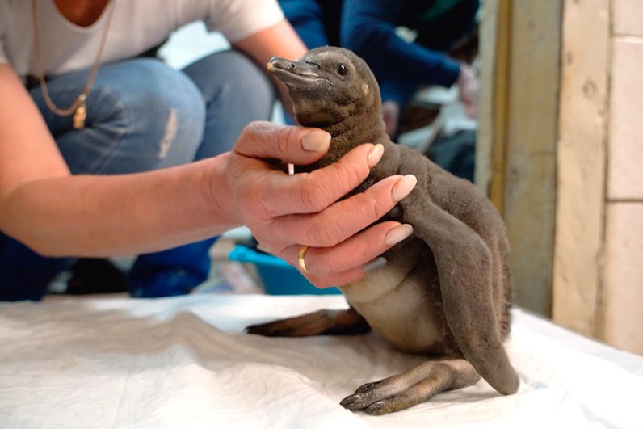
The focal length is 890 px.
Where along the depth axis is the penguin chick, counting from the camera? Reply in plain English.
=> The penguin chick has a depth from the camera of 56.2 cm.
